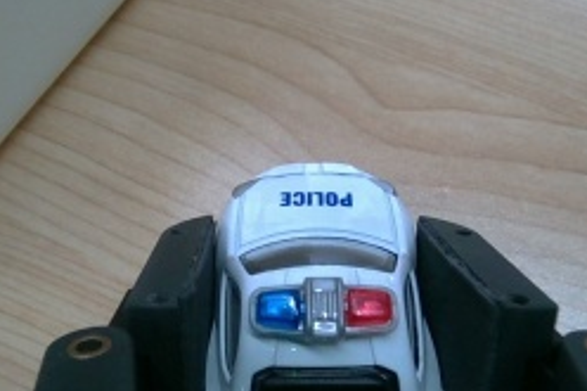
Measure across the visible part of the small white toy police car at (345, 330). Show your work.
Real size ≈ 3.7 cm
Edge pixels: (214, 330), (427, 330)
Size in pixels = 427 - 214 = 213 px
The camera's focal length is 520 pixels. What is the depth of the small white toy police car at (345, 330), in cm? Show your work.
Distance = focal length × real size / size in pixels = 520 × 3.7 / 213 = 9.0 cm
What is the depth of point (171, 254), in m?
0.09
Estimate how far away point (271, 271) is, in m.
0.09
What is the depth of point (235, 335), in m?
0.09
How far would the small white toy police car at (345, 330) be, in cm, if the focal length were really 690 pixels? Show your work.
Distance = focal length × real size / size in pixels = 690 × 3.7 / 213 = 12.0 cm
